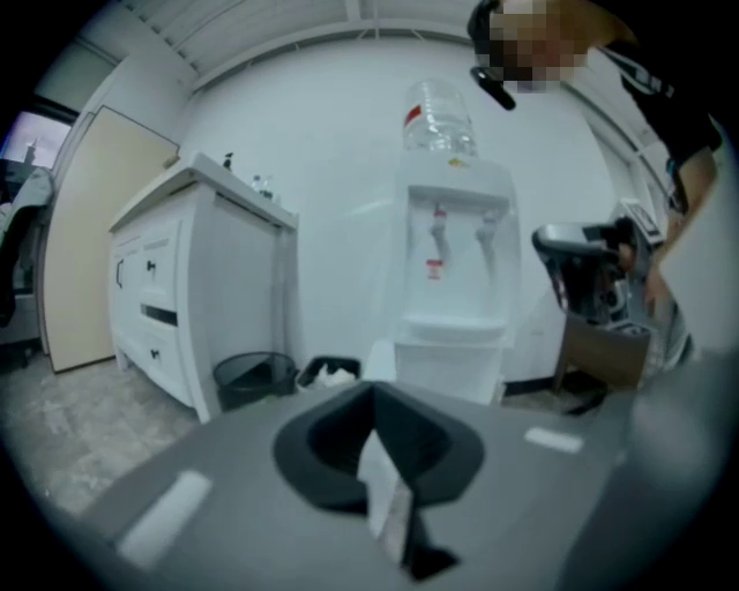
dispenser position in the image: (455, 278)
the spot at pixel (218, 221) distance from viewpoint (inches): 14.2
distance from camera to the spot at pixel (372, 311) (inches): 28.4
